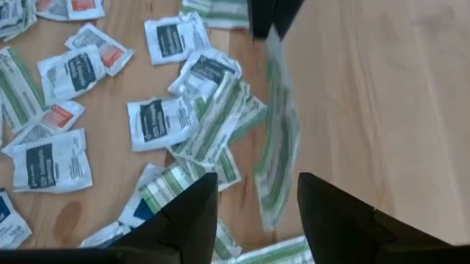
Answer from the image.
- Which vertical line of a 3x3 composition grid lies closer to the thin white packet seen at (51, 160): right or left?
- left
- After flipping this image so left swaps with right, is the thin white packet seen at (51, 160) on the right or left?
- right
